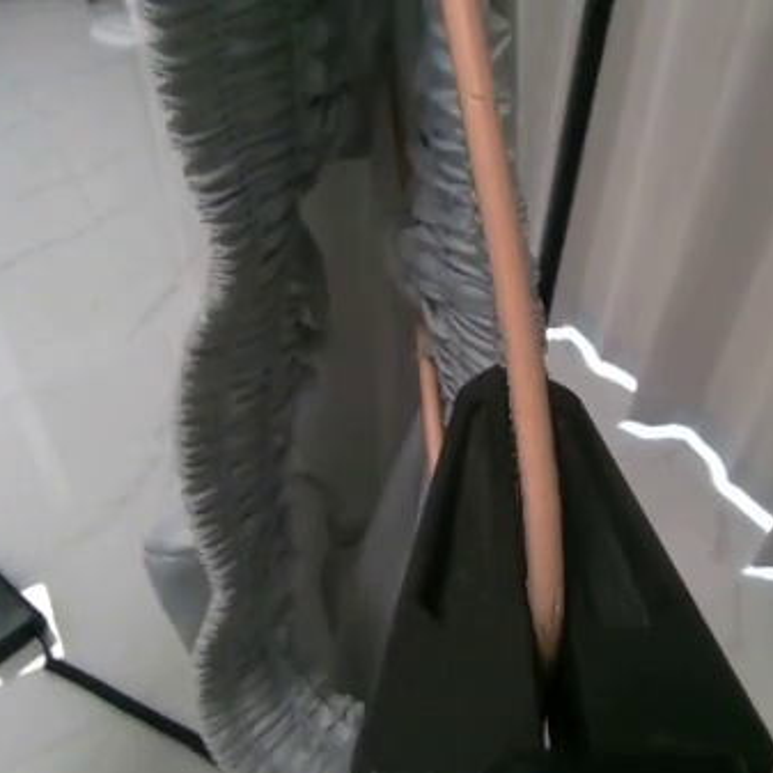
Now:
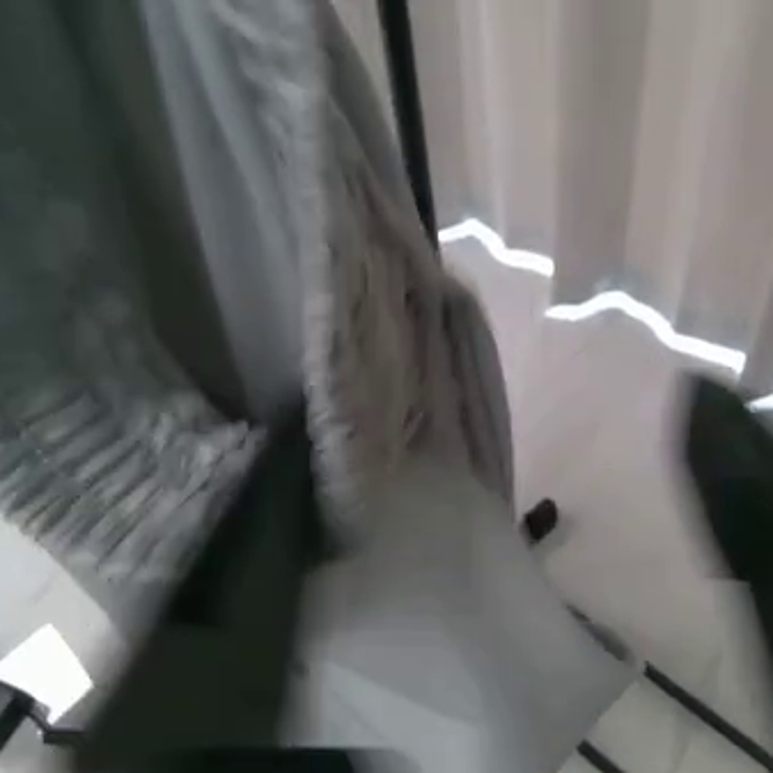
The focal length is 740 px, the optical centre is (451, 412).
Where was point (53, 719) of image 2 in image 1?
[57, 650]
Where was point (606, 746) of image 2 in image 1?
out of view
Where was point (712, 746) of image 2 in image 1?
out of view
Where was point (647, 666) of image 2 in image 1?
out of view
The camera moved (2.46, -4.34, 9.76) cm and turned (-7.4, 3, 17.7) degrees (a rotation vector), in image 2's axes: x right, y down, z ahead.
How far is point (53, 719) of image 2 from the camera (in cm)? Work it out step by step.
Same point in image 1: (57, 650)
Lens distortion: small
With the camera's turn undone = (57, 650) rotated by (7.4, -3, -17.7) degrees = (101, 665)
Parallax in y = 665 - 719 = -54 px
Pixels from centre = 665 - 412 = 253 px
Depth = (focal length * move down - pixels from centre * move ahead) / parallax = (740 * (-4.34) - 253 * 9.76) / (-54) = (-3211.6 - 2469.28) / (-54) = -5680.88 / (-54) = 105.2 cm
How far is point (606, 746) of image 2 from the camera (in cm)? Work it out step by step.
Same point in image 1: out of view, so can't triangulate
Depth ~ 100.4 cm
